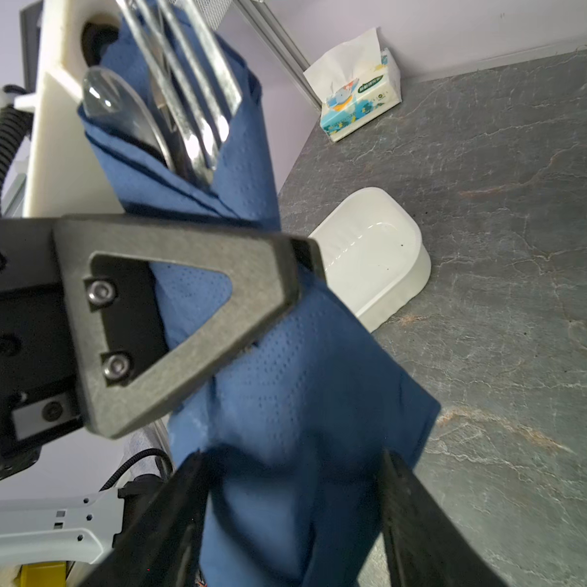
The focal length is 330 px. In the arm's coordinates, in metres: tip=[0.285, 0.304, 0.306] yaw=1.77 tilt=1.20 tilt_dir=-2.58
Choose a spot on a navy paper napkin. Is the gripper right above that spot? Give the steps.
Navy paper napkin: at (304, 387)
Going straight down, the gripper lands at: (288, 470)
Gap right in the picture ≈ 0.022 m
Gap up in the picture ≈ 0.014 m
Picture right, in the arm's axes = (cos(yaw), sin(yaw)) = (cos(1.77), sin(1.77)) = (-0.198, 0.980)
Picture up, in the arm's axes = (-sin(yaw), cos(yaw)) = (-0.980, -0.198)
Move = gap right · picture right + gap up · picture up = 0.022 · (-0.198, 0.980) + 0.014 · (-0.980, -0.198) = (-0.018, 0.019) m
New position = tip + move = (0.285, 0.304) + (-0.018, 0.019) = (0.267, 0.323) m
Distance to move = √((-0.018)² + 0.019²) = 0.026 m
Lined up (within 0.02 m)? 0.026 ≥ 0.02, so no
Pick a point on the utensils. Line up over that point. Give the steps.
Utensils: at (182, 101)
Going straight down, the gripper lands at: (288, 470)
Gap right in the picture ≈ 0.018 m (as if seen from straight overhead; perspective puts the point's pixel left of the landing spot)
Gap up in the picture ≈ 0.076 m
Picture right, in the arm's axes = (cos(yaw), sin(yaw)) = (cos(1.77), sin(1.77)) = (-0.198, 0.980)
Picture up, in the arm's axes = (-sin(yaw), cos(yaw)) = (-0.980, -0.198)
Move = gap right · picture right + gap up · picture up = 0.018 · (-0.198, 0.980) + 0.076 · (-0.980, -0.198) = (-0.078, 0.003) m
New position = tip + move = (0.285, 0.304) + (-0.078, 0.003) = (0.207, 0.307) m
Distance to move = √((-0.078)² + 0.003²) = 0.078 m
Already lined up (within 0.02 m)? 0.078 ≥ 0.02, so no
